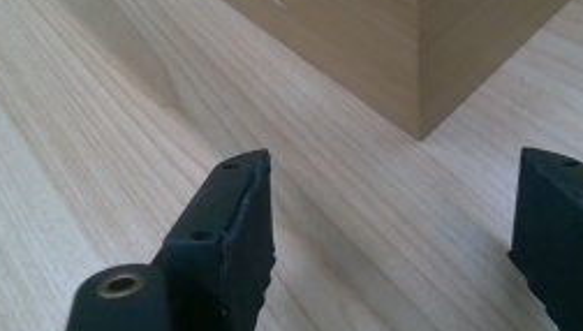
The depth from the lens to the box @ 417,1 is 8.8 cm.
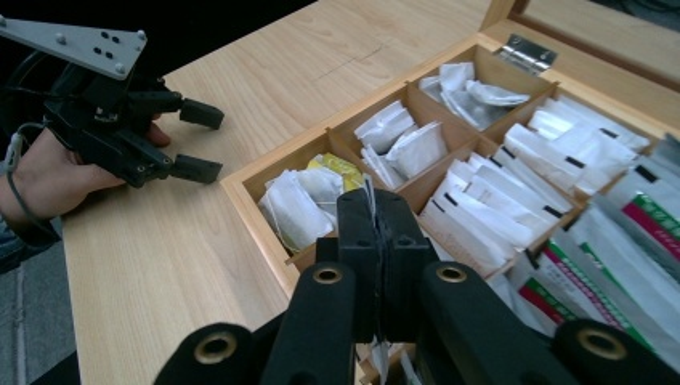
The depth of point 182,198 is 32.3 cm.
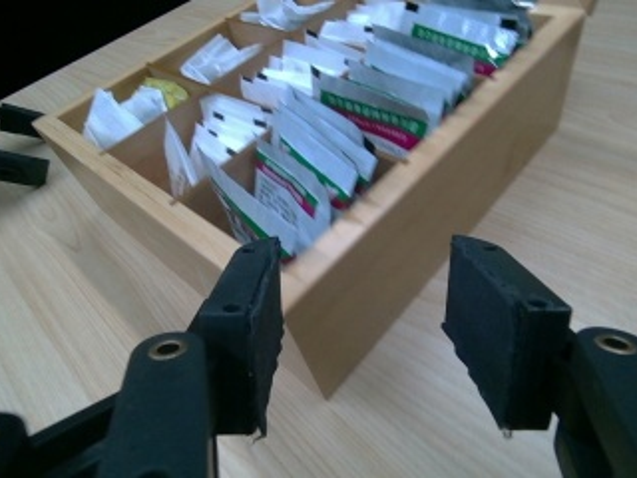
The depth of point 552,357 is 7.1 cm.
